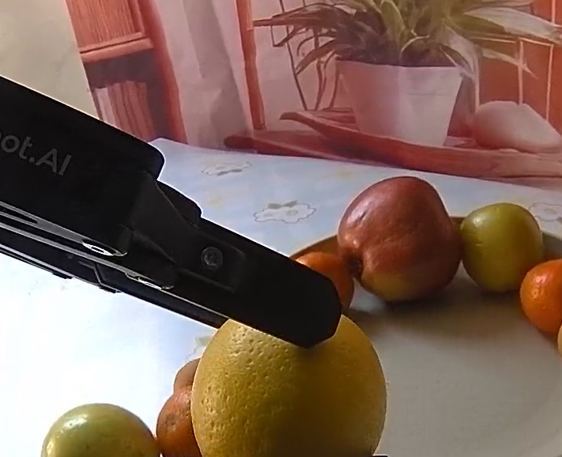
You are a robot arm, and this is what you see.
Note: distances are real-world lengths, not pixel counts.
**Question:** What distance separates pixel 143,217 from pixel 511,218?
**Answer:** 23.2 centimetres.

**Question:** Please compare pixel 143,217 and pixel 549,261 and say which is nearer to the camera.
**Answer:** Pixel 143,217.

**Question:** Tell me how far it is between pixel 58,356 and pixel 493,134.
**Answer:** 43.2 centimetres.

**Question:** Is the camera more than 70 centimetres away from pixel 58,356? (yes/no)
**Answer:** No.

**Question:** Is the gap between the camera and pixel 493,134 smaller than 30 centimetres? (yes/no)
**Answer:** No.

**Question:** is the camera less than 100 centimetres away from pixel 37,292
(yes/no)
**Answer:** Yes.

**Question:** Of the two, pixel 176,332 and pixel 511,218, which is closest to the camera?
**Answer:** Pixel 511,218.

